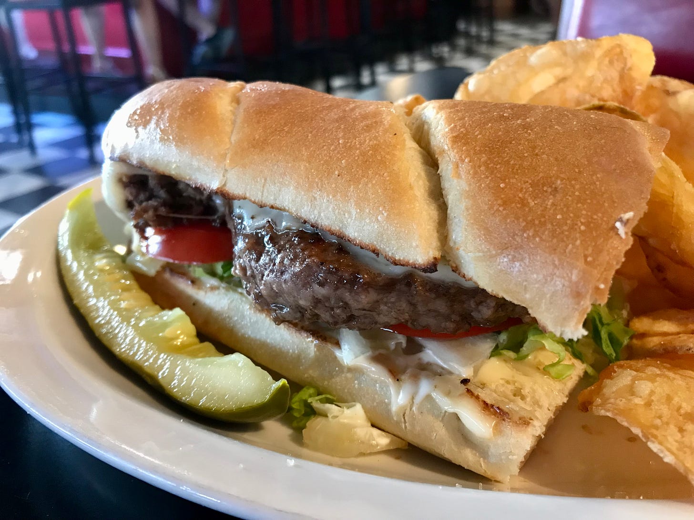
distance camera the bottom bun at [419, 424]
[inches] It's 8 inches away.
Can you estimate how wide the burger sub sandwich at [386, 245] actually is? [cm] My estimate is 9 centimeters.
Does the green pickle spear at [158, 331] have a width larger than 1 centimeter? Yes.
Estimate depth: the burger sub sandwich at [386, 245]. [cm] The burger sub sandwich at [386, 245] sits about 19 centimeters away.
